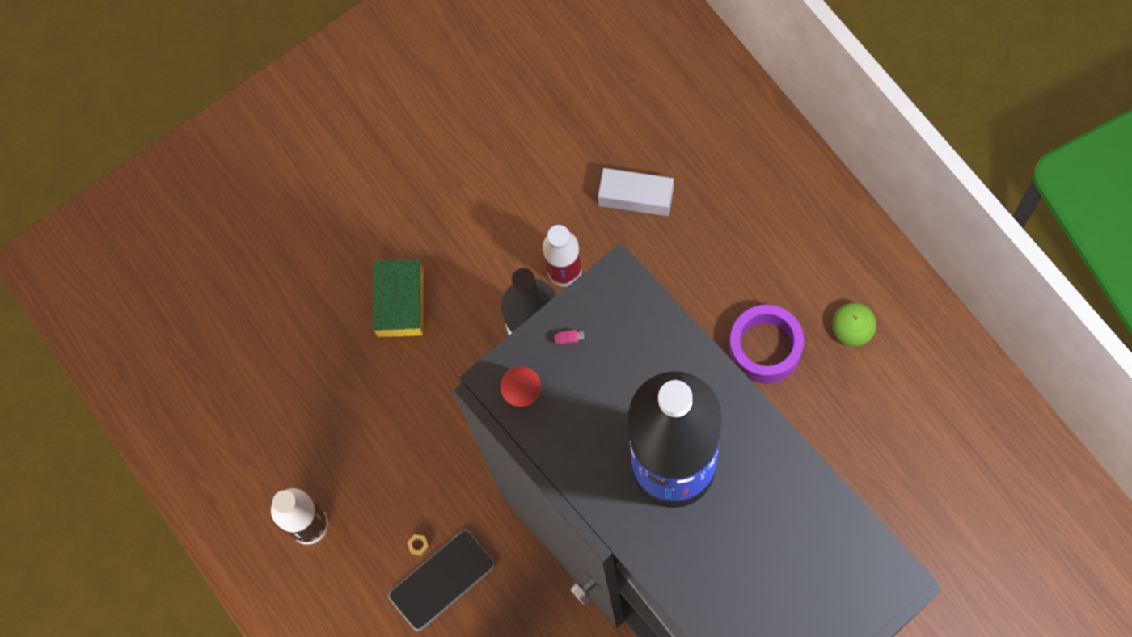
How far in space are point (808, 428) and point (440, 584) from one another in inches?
21.93

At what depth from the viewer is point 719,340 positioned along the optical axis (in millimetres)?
2597

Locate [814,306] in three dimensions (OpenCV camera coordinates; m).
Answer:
(0.355, -0.017, 2.604)

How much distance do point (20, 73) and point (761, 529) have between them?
2.344 meters

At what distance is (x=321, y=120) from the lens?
107.27 inches

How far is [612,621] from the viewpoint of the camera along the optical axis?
8.030 ft

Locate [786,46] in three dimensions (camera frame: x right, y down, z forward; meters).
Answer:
(0.309, -0.382, 2.563)

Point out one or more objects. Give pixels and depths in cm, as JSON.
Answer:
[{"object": "phone", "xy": [441, 580], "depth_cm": 251.3}, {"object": "bottle", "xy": [562, 256], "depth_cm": 251.6}]

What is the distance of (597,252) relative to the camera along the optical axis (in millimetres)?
2644

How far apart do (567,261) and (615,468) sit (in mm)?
636

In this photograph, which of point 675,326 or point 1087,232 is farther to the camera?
point 1087,232

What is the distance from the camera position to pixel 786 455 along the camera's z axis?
6.346 ft

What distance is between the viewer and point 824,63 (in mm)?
2472

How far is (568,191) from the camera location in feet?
8.768

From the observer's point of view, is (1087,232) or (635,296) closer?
(635,296)

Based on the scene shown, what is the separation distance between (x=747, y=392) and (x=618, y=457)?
6.09 inches

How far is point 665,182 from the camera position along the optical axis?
2.627 m

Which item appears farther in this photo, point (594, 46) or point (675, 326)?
point (594, 46)
